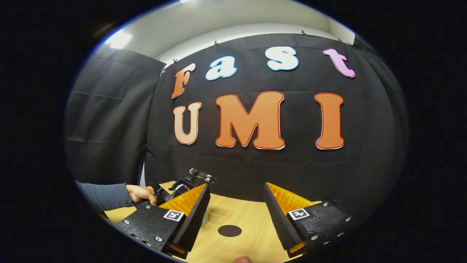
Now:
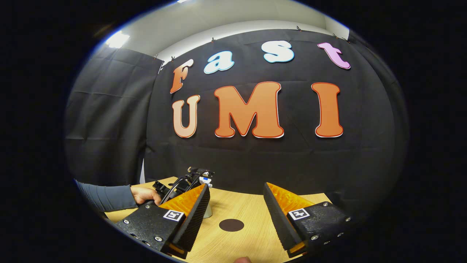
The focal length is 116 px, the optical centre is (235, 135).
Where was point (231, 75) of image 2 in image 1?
[233, 83]
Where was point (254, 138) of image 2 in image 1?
[255, 148]
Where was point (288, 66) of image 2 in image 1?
[292, 75]
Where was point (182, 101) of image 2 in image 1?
[183, 107]
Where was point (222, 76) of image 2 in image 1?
[224, 82]
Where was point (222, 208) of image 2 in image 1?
[221, 214]
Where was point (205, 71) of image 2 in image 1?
[207, 76]
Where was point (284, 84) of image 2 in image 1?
[287, 94]
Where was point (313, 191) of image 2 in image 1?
[312, 199]
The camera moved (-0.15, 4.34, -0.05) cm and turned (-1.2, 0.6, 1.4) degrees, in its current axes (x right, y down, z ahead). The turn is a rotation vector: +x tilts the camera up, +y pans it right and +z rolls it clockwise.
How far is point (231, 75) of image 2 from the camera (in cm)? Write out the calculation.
In image 1: (233, 83)
Lens distortion: too large to triangulate
Depth by eye ≈ 57.2 cm
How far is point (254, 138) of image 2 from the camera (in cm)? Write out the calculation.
In image 1: (255, 148)
Lens distortion: small
With the camera's turn undone = (255, 148) rotated by (1.2, -0.6, -1.4) degrees = (254, 145)
Parallax in y = 145 - 138 = 7 px, too small to triangulate
Depth by eye ≈ 53.3 cm
